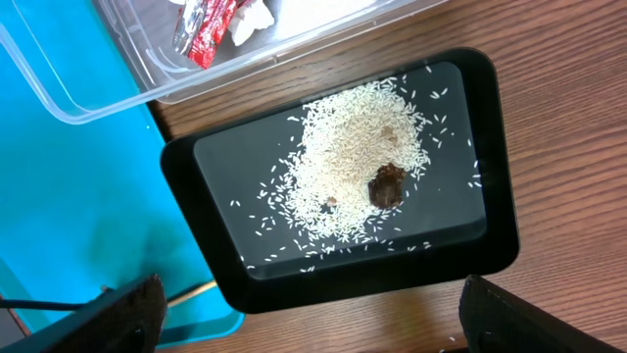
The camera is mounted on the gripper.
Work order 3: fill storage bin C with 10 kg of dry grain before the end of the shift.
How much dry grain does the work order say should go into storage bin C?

The work order calls for 10 kg of dry grain.

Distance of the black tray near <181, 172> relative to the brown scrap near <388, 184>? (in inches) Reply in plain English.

The distance is about 7.5 in.

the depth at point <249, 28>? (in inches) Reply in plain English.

9.8 in, roughly.

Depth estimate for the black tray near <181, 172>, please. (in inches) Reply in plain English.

Approximately 11.8 in.

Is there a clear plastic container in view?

Yes, there is.

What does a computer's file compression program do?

It makes files take up less storage space by encoding their data more efficiently.

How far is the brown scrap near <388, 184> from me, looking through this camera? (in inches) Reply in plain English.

The brown scrap near <388, 184> sits about 11.0 in away.

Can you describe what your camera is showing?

A black tray holding a scattered pile of white, rice-like grains and a dark brown lump sits on a wood-grain surface, beside a clear plastic container and a bright blue tray-like surface.

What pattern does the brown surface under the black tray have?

It has a streaky wood-grain pattern.

